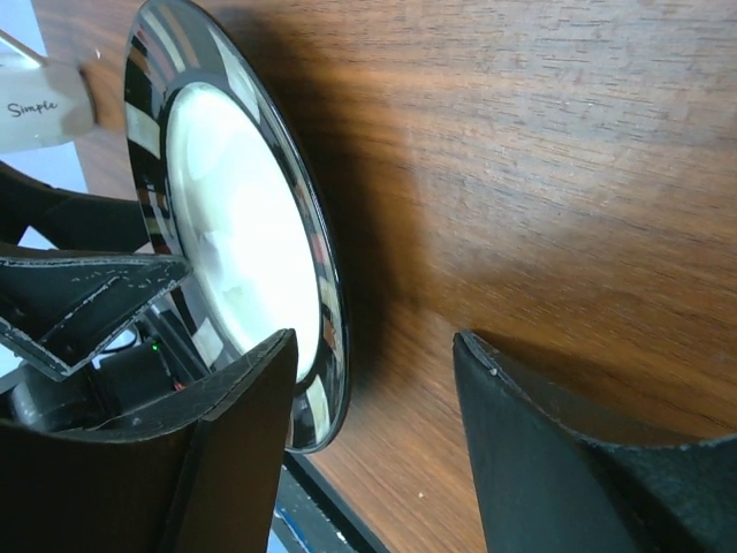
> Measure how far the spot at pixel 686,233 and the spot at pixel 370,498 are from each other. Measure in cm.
around 21.3 cm
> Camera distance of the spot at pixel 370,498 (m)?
around 0.248 m
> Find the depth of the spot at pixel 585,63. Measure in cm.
around 9.6 cm
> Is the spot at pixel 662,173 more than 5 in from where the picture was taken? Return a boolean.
false
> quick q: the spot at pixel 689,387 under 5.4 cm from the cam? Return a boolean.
false
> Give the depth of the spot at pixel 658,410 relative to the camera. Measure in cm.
around 10.9 cm
